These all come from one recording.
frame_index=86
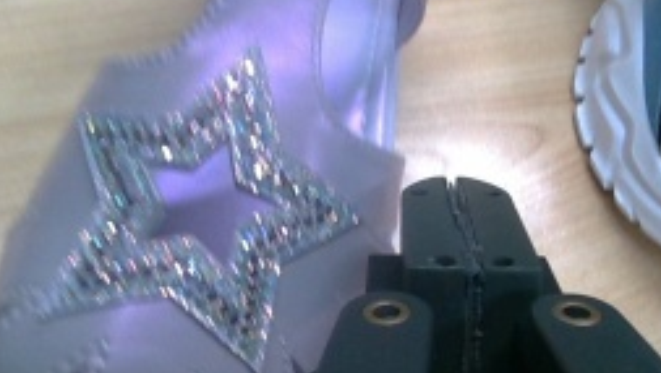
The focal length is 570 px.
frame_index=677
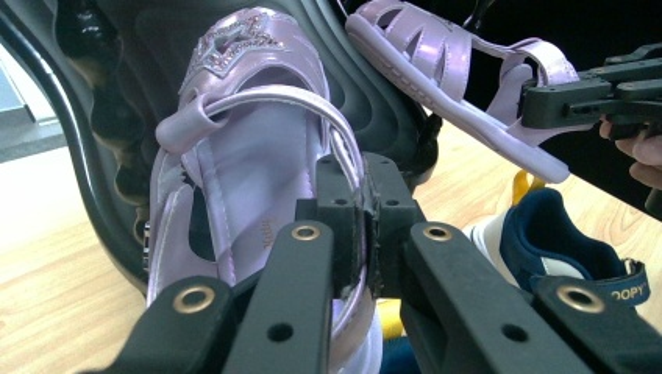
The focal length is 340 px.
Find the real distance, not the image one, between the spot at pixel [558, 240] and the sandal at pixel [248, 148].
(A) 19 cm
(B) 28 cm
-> B
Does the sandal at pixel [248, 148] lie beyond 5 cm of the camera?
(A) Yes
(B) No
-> A
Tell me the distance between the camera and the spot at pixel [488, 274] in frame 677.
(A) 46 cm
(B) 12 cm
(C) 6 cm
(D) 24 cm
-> C
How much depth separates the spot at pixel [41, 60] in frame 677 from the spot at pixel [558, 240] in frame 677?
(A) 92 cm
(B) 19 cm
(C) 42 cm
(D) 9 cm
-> D
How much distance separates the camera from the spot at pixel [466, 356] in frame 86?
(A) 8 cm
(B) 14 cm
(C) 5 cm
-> A
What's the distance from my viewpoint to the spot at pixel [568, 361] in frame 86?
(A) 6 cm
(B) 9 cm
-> A
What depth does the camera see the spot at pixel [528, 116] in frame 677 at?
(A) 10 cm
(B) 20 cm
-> B
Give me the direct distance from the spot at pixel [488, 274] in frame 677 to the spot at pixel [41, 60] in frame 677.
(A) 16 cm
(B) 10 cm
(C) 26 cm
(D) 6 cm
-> C
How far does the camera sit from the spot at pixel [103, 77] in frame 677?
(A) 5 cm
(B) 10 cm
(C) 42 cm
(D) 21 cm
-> B
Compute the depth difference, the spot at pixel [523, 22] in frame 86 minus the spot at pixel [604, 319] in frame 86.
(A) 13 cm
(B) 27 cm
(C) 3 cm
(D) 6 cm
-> A
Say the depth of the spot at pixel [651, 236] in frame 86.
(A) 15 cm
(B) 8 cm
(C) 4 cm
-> A
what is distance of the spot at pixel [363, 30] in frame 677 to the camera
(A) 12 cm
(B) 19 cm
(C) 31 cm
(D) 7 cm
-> B
